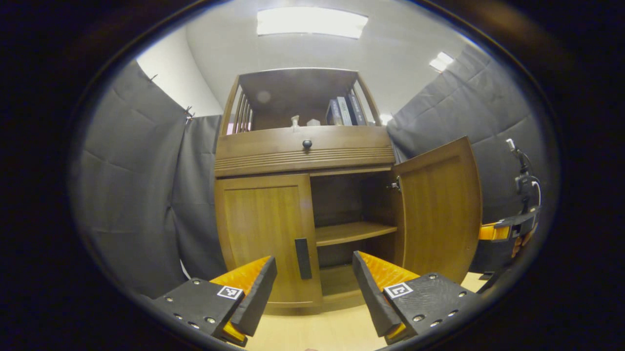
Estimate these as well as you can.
**Please give distance of the surface at 191,183 from the surface at 178,174. Use a full sentence.**
The segment joining the surface at 191,183 and the surface at 178,174 has a length of 65 millimeters.

**Along the viewing direction, how far away is the surface at 187,109? Use a full sentence.**
The distance between the camera and the surface at 187,109 comes out to 462 millimeters.

**What depth does the camera see the surface at 401,279 at? Use a full sentence.**
From where the picture was taken, the surface at 401,279 is about 70 millimeters away.

**For this photo, is the surface at 408,277 or the surface at 193,203 closer to the camera? Use a full sentence.**
The surface at 408,277 and the surface at 193,203 differ in depth, and the closer of them is the surface at 408,277.

